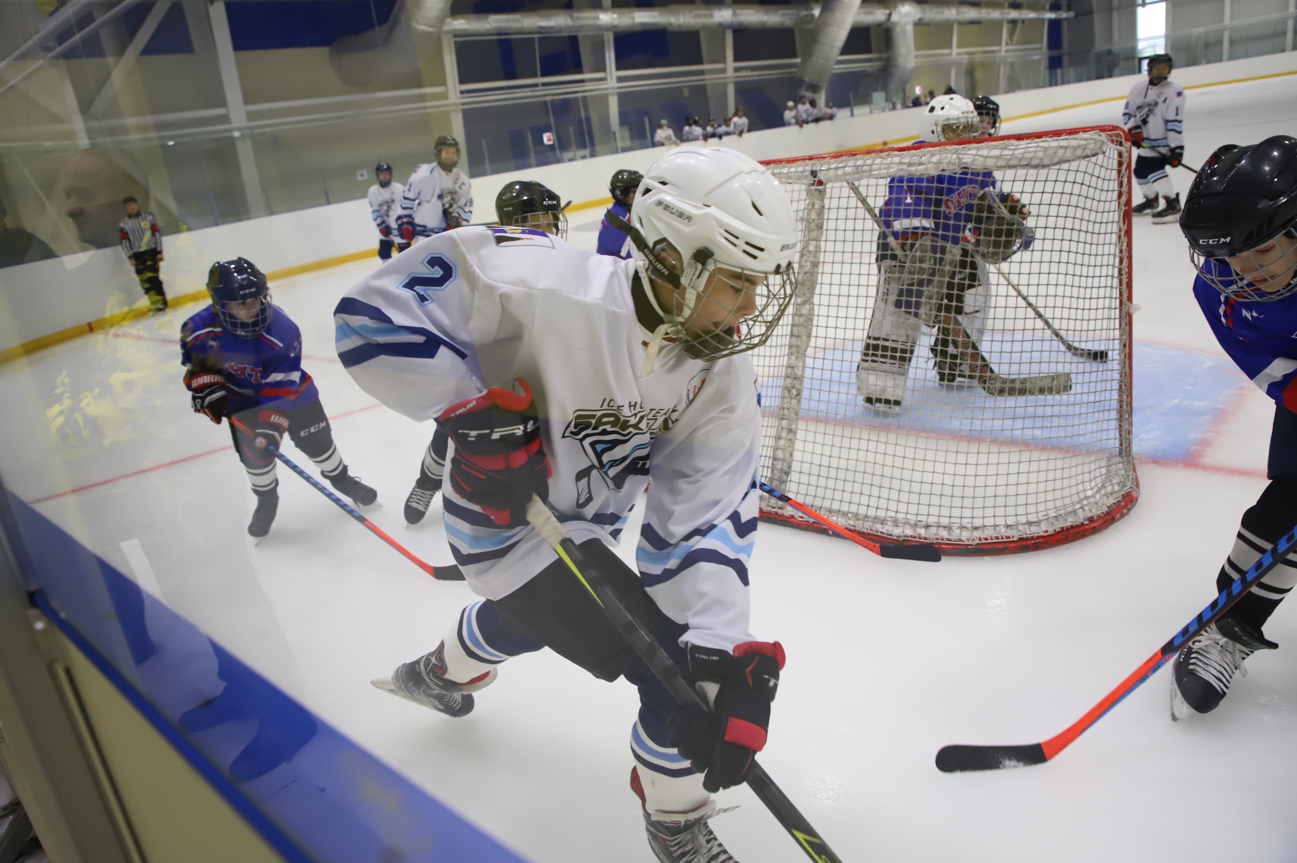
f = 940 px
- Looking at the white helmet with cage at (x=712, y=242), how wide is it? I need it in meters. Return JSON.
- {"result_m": 0.21}
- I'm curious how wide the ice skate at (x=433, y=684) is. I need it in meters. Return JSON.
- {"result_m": 0.11}
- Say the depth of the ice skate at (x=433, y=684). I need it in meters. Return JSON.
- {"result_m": 1.56}
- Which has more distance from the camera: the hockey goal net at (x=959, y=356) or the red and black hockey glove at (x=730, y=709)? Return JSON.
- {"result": "hockey goal net"}
